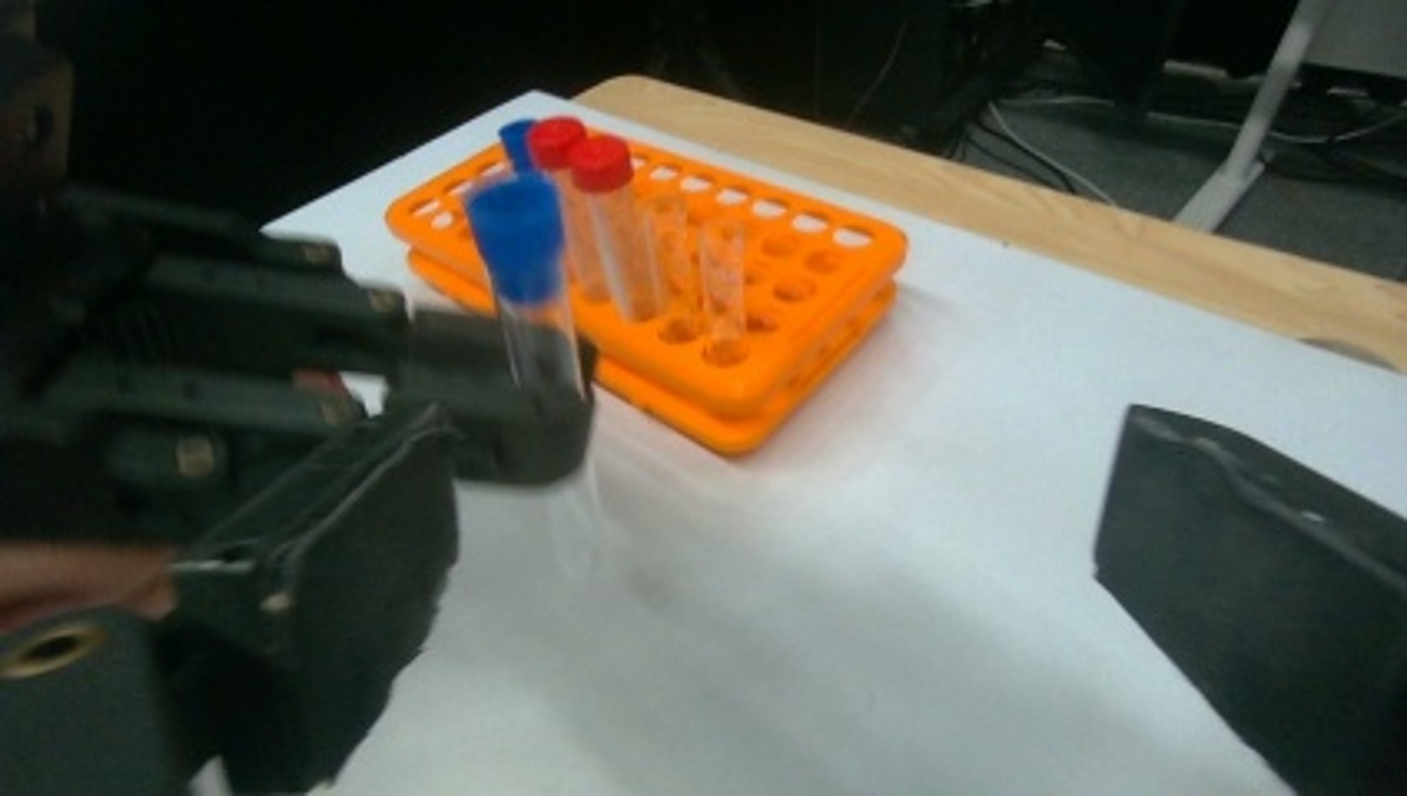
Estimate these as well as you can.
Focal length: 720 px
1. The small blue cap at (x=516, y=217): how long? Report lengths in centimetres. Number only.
2.1
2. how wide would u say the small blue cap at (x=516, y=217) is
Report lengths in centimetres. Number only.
1.3
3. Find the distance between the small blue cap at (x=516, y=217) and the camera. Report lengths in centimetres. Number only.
11.6
